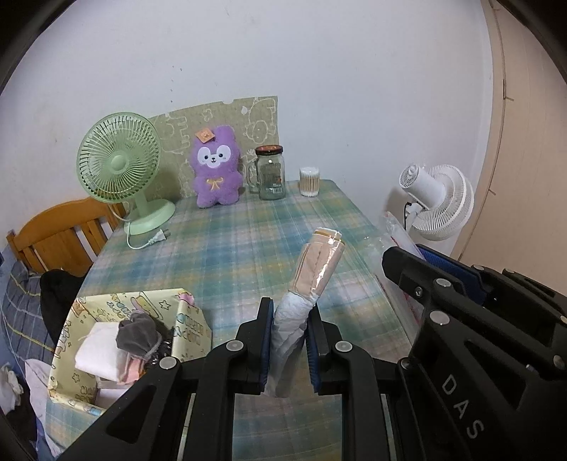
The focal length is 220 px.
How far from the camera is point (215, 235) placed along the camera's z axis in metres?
0.470

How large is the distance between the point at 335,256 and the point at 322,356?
54mm

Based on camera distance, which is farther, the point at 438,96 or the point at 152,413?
the point at 438,96

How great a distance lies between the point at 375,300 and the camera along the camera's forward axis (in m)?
0.315

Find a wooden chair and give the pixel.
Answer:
[56,238]

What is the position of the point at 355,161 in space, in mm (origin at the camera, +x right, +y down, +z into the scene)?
(239, -300, 684)

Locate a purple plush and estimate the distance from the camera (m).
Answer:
(214, 174), 0.526 m

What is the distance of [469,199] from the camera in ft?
1.656

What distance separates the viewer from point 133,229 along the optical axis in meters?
0.493

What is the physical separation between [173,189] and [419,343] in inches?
28.61

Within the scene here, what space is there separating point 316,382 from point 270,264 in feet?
1.077

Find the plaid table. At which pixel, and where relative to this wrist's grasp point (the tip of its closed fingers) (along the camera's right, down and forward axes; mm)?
[230,248], offset (-111, -34, 300)

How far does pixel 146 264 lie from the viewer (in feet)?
1.312

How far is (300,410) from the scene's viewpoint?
7.81 inches

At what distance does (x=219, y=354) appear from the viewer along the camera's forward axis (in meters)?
0.069

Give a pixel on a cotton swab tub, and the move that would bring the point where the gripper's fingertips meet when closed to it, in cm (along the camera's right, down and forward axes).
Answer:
(309, 181), offset (6.5, -21.6, 44.1)

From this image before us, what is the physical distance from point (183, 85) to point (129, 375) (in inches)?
26.02

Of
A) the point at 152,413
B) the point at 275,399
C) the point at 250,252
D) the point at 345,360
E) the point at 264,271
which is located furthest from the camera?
the point at 250,252

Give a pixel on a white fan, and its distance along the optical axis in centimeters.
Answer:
(436,198), 58.8 centimeters

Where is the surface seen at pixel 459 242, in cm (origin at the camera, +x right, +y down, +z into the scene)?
(104.0, -3.5, 100.2)

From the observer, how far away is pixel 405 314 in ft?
0.404

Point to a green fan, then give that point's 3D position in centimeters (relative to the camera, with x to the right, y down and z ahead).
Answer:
(120, 170), at (-36.1, -16.9, 35.2)
